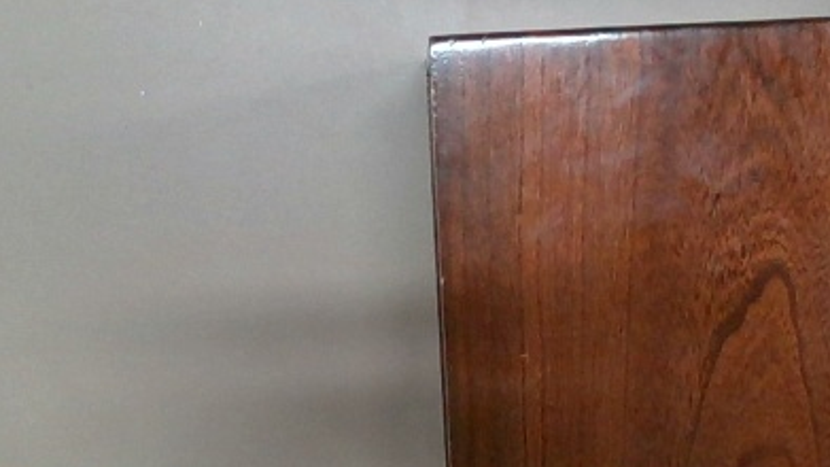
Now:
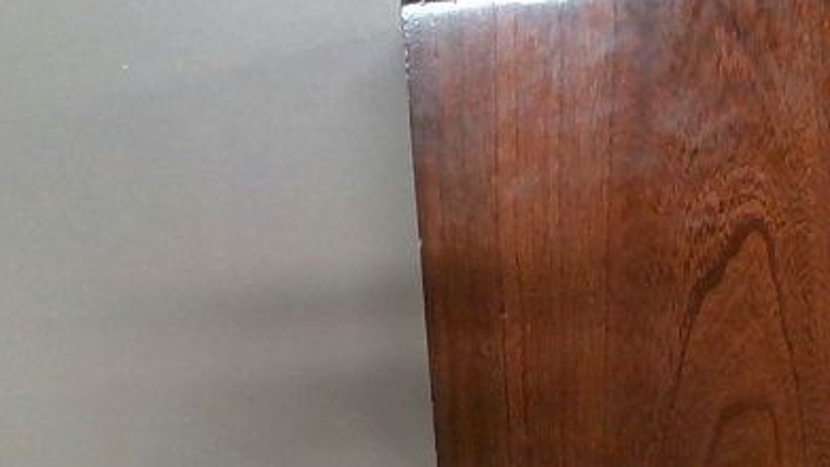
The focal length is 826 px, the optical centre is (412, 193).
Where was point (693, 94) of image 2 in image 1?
[717, 139]
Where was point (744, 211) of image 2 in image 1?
[765, 256]
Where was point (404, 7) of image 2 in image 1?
[432, 45]
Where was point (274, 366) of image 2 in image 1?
[283, 396]
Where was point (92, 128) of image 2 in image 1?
[108, 153]
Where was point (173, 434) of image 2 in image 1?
[178, 462]
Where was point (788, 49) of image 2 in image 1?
[812, 97]
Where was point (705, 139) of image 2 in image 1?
[729, 183]
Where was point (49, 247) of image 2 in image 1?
[61, 271]
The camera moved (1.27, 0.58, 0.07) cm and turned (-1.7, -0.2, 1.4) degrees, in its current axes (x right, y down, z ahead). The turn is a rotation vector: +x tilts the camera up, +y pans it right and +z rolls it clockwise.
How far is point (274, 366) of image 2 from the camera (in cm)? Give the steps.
Match in image 1: (283, 396)
Lens distortion: small
With the camera's turn undone = (283, 396) rotated by (1.7, 0.2, -1.4) degrees = (291, 373)
Disparity in x = 291 - 274 = 17 px
Pixels from centre = 291 - 412 = -121 px
Depth = (focal length * move right - pixels from centre * move ahead) / disparity = (826 * 1.27 - (-121) * 0.07) / 17 = (1049.02 - (-8.47)) / 17 = 1057.49 / 17 = 62.2 cm
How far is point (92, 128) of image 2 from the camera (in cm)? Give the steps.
Match in image 1: (108, 153)
Lens distortion: small
With the camera's turn undone = (108, 153) rotated by (1.7, 0.2, -1.4) degrees = (110, 136)
Disparity in x = 110 - 92 = 18 px
Pixels from centre = 110 - 412 = -302 px
Depth = (focal length * move right - pixels from centre * move ahead) / disparity = (826 * 1.27 - (-302) * 0.07) / 18 = (1049.02 - (-21.14)) / 18 = 1070.16 / 18 = 59.5 cm
